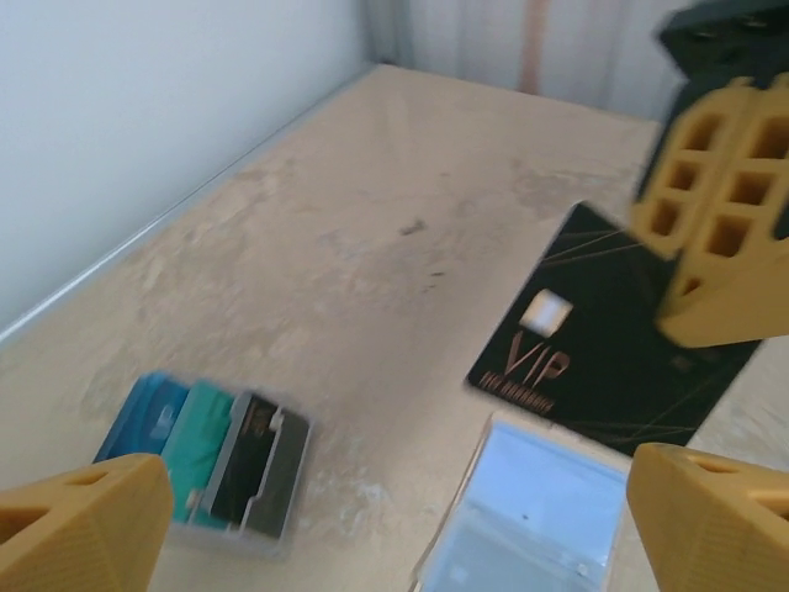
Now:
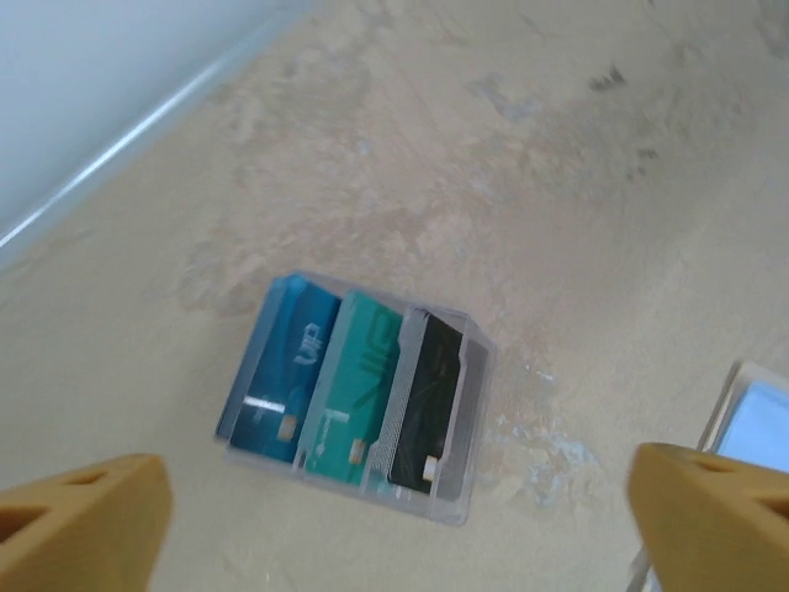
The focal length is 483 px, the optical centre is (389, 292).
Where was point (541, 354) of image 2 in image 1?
[353, 423]
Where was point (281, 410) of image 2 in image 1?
hidden
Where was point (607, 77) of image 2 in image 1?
[412, 226]
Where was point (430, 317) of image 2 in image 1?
[253, 395]
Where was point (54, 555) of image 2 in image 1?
on the gripper
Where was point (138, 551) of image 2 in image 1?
on the gripper
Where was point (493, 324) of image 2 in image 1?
[320, 405]
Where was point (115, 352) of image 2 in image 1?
[21, 458]
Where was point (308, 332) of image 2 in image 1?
[163, 414]
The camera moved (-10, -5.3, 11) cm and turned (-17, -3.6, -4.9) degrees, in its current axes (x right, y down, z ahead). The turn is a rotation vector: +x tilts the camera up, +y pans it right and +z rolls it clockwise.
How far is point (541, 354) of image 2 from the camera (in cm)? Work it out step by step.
Same point in image 1: (353, 423)
Lens distortion: small
With the camera's turn undone = (353, 423) rotated by (17, 3.6, 4.9) degrees = (380, 274)
Parallax in x = 380 - 541 = -161 px
Pixels from centre = 380 - 389 = -9 px
Depth = (focal length * move right - pixels from centre * move ahead) / parallax = (483 * (-10) - (-9) * 11) / (-161) = (-4830 - (-99)) / (-161) = -4731 / (-161) = 29.4 cm
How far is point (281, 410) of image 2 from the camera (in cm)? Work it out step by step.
Same point in image 1: hidden, so can't triangulate
Estimated depth: about 23.6 cm
